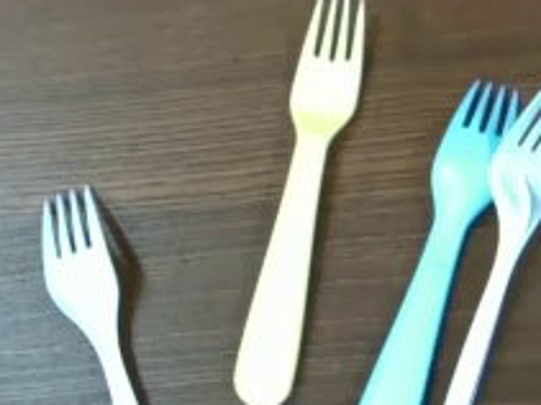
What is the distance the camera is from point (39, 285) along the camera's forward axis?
1.095ft

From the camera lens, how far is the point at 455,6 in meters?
0.34

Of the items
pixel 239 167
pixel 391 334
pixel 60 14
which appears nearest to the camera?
pixel 391 334

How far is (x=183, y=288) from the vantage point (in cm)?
32.6

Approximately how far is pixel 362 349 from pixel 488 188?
75 millimetres

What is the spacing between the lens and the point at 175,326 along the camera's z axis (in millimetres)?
323

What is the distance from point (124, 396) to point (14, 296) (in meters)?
0.07

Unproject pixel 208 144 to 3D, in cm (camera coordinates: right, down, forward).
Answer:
(-2.5, -2.3, 33.9)

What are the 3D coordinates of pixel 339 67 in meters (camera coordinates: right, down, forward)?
(0.026, -0.052, 0.334)

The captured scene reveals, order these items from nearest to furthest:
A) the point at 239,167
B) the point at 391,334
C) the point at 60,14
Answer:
the point at 391,334 → the point at 239,167 → the point at 60,14

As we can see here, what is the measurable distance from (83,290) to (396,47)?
6.11 inches

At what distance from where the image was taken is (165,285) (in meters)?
0.33

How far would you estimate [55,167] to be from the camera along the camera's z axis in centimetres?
34.5

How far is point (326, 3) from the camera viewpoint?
0.34 metres

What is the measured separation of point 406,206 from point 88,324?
0.427 feet

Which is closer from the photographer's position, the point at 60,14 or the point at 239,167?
the point at 239,167

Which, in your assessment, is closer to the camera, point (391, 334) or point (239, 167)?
point (391, 334)

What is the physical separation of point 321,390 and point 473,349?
0.06 metres

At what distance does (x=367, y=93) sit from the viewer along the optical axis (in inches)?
13.20

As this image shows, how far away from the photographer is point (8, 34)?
362 millimetres

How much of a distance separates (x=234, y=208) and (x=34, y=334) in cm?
9.5

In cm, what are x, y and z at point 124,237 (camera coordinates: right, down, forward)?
(-5.9, 1.4, 33.4)

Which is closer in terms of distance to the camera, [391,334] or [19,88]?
[391,334]
